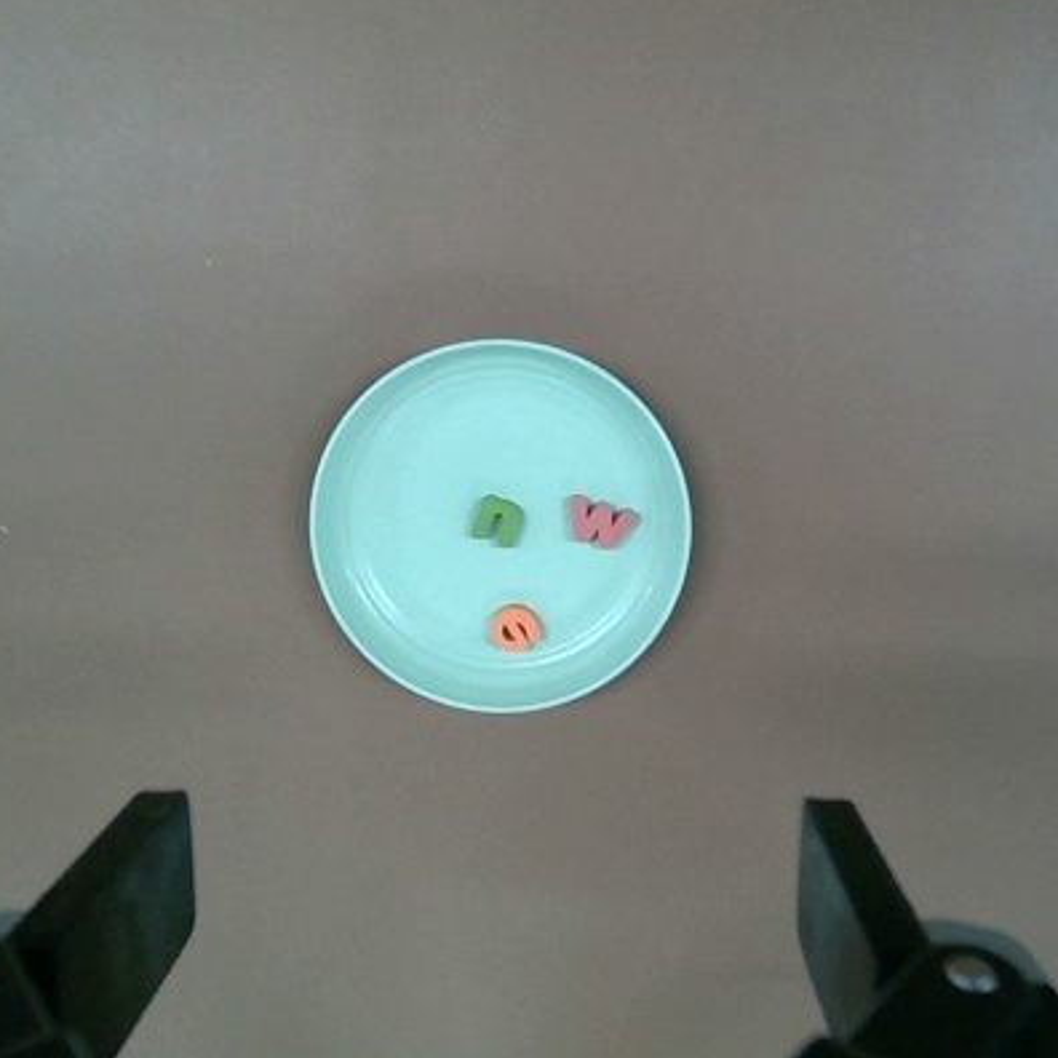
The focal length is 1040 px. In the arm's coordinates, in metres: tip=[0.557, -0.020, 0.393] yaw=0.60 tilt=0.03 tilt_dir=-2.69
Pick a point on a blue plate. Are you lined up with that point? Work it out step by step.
Blue plate: pixel (527, 426)
Where the gripper would land: (567, 475)
Error right in the picture ≈ -0.021 m
Error up in the picture ≈ 0.026 m
Picture right, in the arm's axes = (cos(yaw), sin(yaw)) = (cos(0.60), sin(0.60)) = (0.825, 0.565)
Picture up, in the arm's axes = (-sin(yaw), cos(yaw)) = (-0.565, 0.825)
Move = error right × picture right + error up × picture up = -0.021 × (0.825, 0.565) + 0.026 × (-0.565, 0.825) = (-0.032, 0.010) m
Target = tip + move = (0.557, -0.020) + (-0.032, 0.010) = (0.525, -0.010) m
Distance to move = √((-0.032)² + 0.010²) = 0.034 m
Lined up (within 0.02 m)? 0.034 ≥ 0.02, so no
